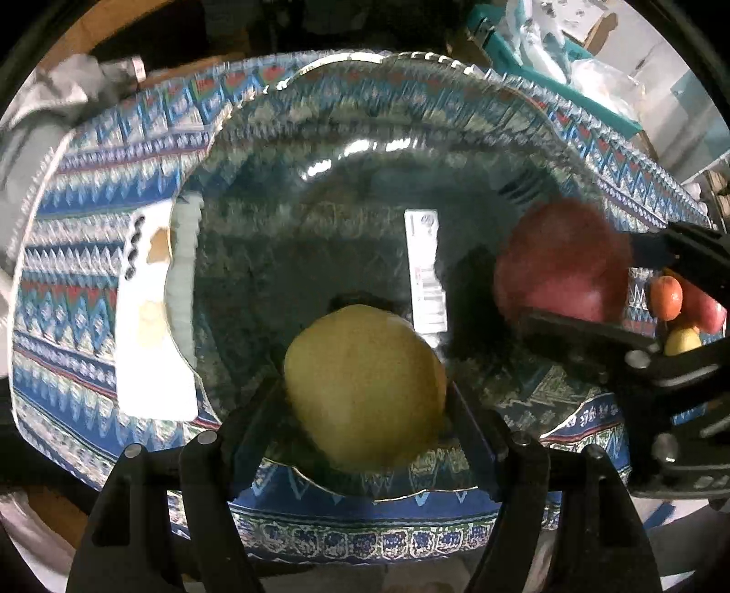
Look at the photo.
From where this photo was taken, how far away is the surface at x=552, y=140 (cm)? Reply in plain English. Close to 16.8 cm.
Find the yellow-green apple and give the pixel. x=365, y=388
